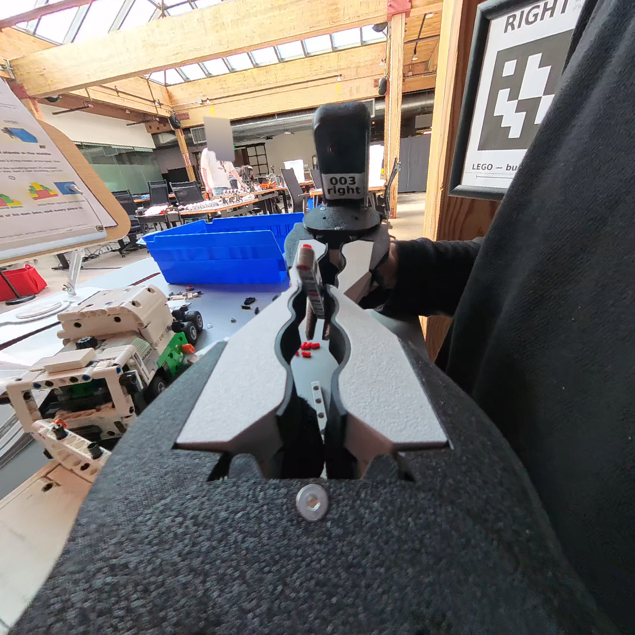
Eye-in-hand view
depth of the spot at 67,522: 16 centimeters.
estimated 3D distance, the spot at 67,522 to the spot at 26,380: 10 centimeters.
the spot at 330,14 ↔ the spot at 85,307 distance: 578 centimeters.
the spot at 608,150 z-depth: 14 centimeters.
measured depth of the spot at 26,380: 19 centimeters.
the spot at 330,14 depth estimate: 391 centimeters.
